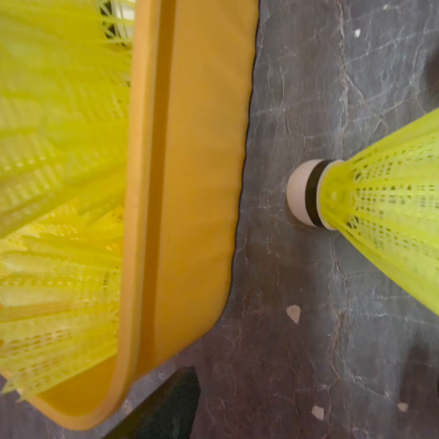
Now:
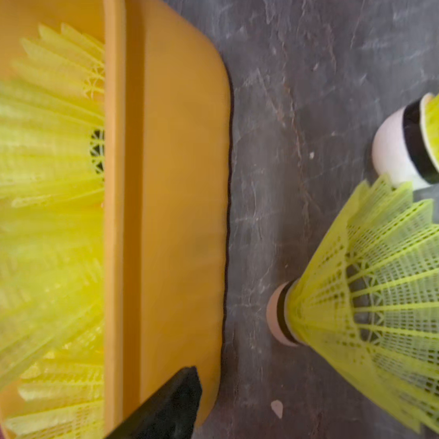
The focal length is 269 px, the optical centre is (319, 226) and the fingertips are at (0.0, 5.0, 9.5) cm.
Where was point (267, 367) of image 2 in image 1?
[285, 272]
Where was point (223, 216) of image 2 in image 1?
[246, 104]
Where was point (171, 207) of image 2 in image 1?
[202, 58]
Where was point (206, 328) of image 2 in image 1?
[221, 222]
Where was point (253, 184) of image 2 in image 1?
[282, 70]
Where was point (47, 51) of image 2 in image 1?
out of view
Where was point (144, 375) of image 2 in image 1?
[162, 243]
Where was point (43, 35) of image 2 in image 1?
out of view
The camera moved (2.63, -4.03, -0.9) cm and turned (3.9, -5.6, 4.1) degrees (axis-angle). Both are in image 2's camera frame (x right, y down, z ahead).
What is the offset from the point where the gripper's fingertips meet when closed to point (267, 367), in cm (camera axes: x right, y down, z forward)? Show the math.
In image 1: (285, 272)
Lens distortion: small, but non-square pixels can throw off triangulation
Depth ≈ 14.8 cm
Right of the camera ≈ -2.9 cm
Down from the camera ≈ 7.3 cm
Offset = (right, down, depth) − fingertips = (-2.9, 7.3, 14.8) − (0.0, 5.0, 9.5) = (-2.9, 2.3, 5.3) cm
Would closing now pinch that exact spot? no
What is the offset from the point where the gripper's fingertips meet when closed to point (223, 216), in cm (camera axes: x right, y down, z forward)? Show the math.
In image 1: (246, 104)
Lens distortion: small, but non-square pixels can throw off triangulation
Depth ≈ 14.6 cm
Right of the camera = (x − centre x) × depth ÷ focal length = (223 − 319) × 14.6 ÷ 269 = -5.2 cm
Down from the camera = (y − centre y) × depth ÷ focal length = (216 − 226) × 14.6 ÷ 269 = -0.5 cm
Offset = (right, down, depth) − fingertips = (-5.2, -0.5, 14.6) − (0.0, 5.0, 9.5) = (-5.2, -5.5, 5.1) cm
Would closing now pinch that exact spot? no
